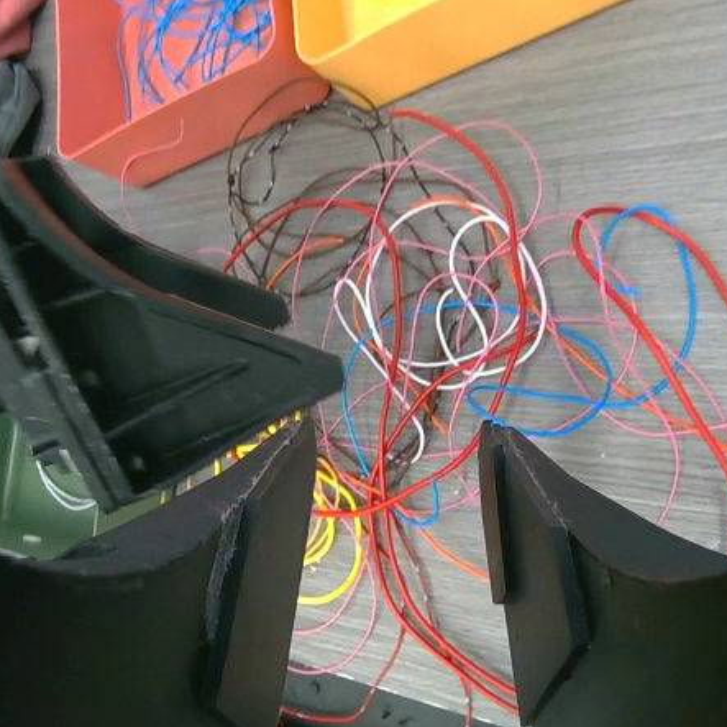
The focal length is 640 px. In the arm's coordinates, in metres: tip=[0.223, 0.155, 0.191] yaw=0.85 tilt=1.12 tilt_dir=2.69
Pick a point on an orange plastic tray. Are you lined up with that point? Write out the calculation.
Orange plastic tray: pixel (87, 61)
Where the gripper would land if lowered straight down: (580, 464)
Gap right in the image ≈ -0.327 m
Gap up in the image ≈ 0.285 m
Image right, in the arm's axes = (cos(yaw), sin(yaw)) = (cos(0.85), sin(0.85)) = (0.660, 0.751)
Image up, in the arm's axes = (-sin(yaw), cos(yaw)) = (-0.751, 0.660)
Move = gap right · image right + gap up · image up = -0.327 · (0.660, 0.751) + 0.285 · (-0.751, 0.660) = (-0.430, -0.057) m
New position = tip + move = (0.223, 0.155) + (-0.430, -0.057) = (-0.207, 0.098) m
Distance to move = √((-0.430)² + (-0.057)²) = 0.434 m
Lined up (within 0.02 m)? 0.434 ≥ 0.02, so no
